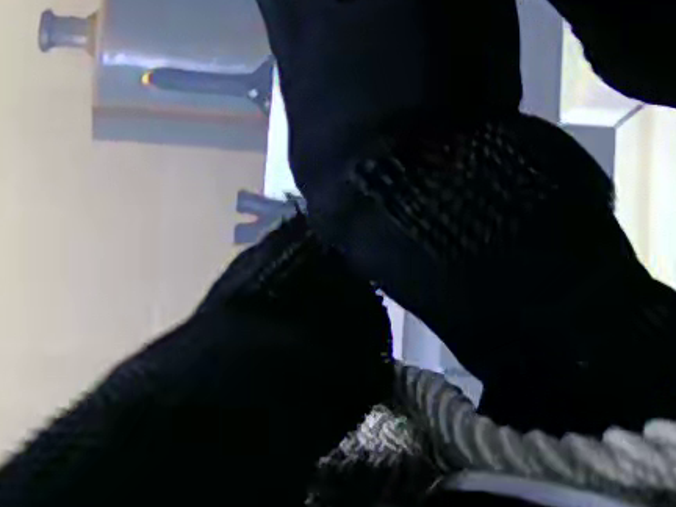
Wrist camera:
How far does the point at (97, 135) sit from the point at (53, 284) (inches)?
3.1 inches

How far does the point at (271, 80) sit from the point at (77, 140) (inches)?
3.9 inches

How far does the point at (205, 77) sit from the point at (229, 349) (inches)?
16.0 inches

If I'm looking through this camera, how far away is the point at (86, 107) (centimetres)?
48.4 centimetres

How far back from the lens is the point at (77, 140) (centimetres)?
48.0 centimetres

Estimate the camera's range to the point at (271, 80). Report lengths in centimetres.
47.4 centimetres

